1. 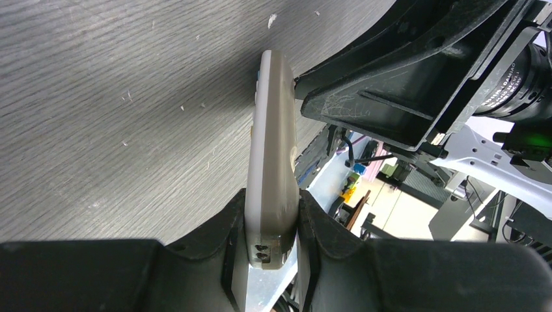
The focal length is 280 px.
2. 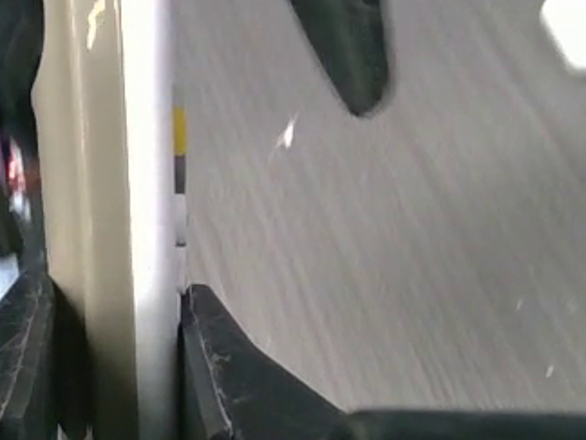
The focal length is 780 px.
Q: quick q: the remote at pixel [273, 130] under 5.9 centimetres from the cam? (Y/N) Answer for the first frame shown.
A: N.
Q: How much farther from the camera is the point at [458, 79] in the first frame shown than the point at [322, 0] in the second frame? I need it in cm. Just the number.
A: 3
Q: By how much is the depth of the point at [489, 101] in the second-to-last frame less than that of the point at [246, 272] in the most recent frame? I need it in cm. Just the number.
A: 28
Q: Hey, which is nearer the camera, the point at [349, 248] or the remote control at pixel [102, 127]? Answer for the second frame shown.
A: remote control at pixel [102, 127]
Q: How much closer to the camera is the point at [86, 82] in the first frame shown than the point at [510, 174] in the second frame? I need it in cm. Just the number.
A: 34
